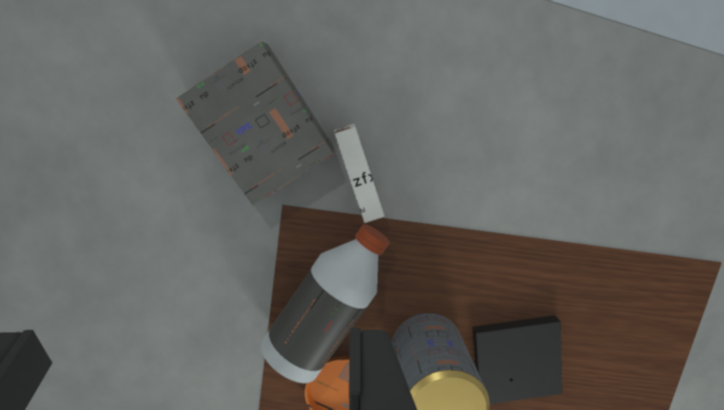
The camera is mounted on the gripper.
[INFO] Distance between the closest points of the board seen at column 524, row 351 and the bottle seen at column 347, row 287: 12.1 centimeters
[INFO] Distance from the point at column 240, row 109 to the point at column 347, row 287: 17.7 centimeters
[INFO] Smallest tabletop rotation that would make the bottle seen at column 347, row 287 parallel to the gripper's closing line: 56 deg
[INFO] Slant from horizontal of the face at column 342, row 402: 0 deg
